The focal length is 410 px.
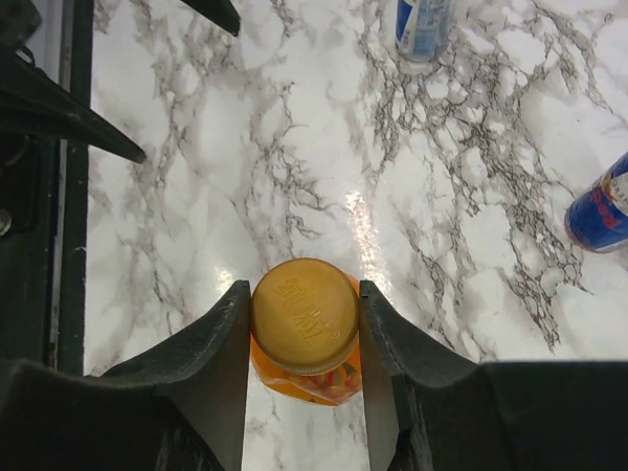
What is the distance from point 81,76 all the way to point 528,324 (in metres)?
0.520

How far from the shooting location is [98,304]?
0.368 meters

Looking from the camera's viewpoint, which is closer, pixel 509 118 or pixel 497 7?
pixel 509 118

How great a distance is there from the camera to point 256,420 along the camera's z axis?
317 mm

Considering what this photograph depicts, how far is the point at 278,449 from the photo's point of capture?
1.011 feet

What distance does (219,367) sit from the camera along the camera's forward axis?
8.7 cm

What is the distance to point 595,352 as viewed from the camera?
0.303m

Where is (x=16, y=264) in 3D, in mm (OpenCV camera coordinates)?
(-281, 27, 391)

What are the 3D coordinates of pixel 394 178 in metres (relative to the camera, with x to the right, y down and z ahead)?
(0.073, -0.052, 0.374)

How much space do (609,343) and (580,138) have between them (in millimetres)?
182

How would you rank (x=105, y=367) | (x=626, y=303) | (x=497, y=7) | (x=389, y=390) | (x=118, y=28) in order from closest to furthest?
(x=389, y=390)
(x=626, y=303)
(x=105, y=367)
(x=497, y=7)
(x=118, y=28)

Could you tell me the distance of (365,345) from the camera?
97 millimetres

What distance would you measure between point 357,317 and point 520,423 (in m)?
0.111

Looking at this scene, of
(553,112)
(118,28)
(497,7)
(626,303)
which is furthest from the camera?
(118,28)

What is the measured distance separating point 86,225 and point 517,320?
1.303 ft

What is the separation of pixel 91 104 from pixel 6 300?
219 millimetres

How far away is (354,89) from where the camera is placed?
41.3cm

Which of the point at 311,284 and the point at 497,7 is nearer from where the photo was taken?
the point at 311,284

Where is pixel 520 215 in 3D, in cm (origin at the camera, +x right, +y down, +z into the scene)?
(17.8, -1.8, 34.7)

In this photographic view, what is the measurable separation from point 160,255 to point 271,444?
188 millimetres

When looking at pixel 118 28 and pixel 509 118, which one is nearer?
pixel 509 118

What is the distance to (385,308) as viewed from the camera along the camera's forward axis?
0.113m

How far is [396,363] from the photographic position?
0.076 meters
